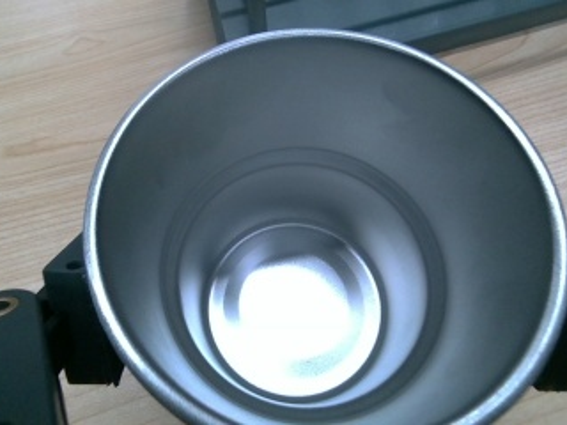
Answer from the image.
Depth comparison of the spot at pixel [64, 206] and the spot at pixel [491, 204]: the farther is the spot at pixel [64, 206].
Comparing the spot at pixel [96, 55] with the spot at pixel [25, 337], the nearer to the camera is the spot at pixel [25, 337].
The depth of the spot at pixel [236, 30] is 17.4 cm.
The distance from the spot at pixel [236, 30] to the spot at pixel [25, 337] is 15.6 cm.
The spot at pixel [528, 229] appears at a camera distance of 6.5 cm.
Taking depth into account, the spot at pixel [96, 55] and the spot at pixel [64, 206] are 8.7 cm apart.
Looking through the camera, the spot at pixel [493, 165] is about 7.1 cm away.
